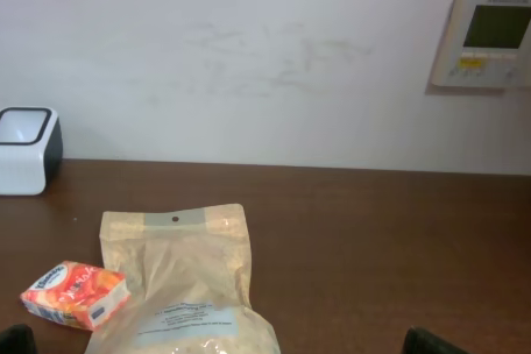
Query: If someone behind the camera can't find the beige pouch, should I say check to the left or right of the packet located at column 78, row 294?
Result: Right.
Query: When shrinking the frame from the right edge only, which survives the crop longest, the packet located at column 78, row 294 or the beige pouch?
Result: The packet.
